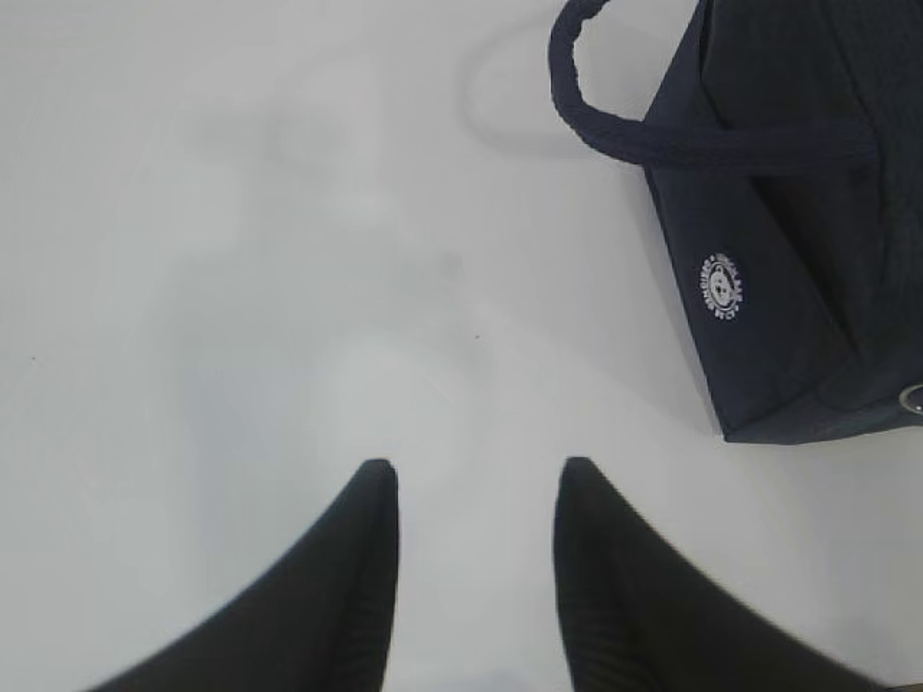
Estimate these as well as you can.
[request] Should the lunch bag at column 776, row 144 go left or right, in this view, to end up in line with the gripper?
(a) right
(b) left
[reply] (b)
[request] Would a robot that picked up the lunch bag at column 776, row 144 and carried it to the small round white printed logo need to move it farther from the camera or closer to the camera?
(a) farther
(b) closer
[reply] (a)
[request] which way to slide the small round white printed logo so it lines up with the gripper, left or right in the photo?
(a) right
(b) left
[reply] (b)
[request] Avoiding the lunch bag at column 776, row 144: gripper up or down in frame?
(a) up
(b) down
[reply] (b)
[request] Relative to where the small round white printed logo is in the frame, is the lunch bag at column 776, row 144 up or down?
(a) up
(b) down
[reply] (a)
